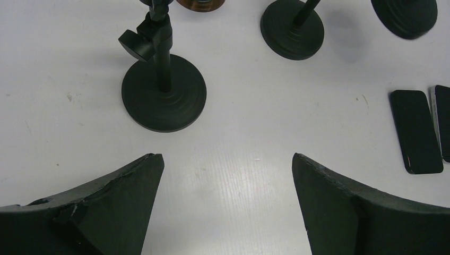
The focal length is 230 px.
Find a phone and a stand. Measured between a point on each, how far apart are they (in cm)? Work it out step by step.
Phone: pixel (419, 145), depth ≈ 38.6 cm
Stand: pixel (293, 32), depth ≈ 37.5 cm
Gap across the image ≈ 28.7 cm
Depth gap = 38.6 - 37.5 = 1.1 cm
Distance = √(gap across the image² + depth gap²) = √(28.7² + 1.1²) = 28.7 cm
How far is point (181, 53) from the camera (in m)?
0.343
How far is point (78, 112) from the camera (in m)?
0.293
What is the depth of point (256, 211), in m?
0.310
